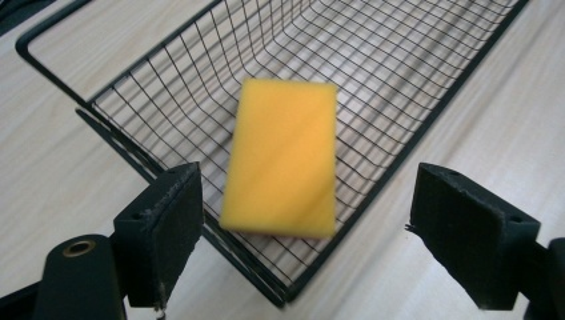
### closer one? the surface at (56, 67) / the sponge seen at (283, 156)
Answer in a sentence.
Between the surface at (56, 67) and the sponge seen at (283, 156), the lens is nearest to the sponge seen at (283, 156).

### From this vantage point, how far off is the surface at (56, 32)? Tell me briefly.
The surface at (56, 32) is at a depth of 271 millimeters.

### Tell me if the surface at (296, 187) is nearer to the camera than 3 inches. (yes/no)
no

